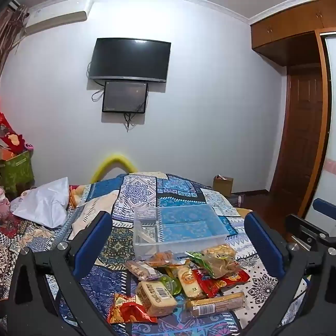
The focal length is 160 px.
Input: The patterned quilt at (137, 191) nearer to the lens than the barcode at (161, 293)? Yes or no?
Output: no
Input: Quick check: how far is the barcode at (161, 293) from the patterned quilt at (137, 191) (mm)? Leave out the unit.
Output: 481
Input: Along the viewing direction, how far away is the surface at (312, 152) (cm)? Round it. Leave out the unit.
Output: 132
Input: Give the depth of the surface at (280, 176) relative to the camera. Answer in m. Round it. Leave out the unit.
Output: 1.87
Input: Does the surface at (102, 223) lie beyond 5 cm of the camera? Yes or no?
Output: yes
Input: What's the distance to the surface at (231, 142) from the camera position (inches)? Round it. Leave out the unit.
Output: 69
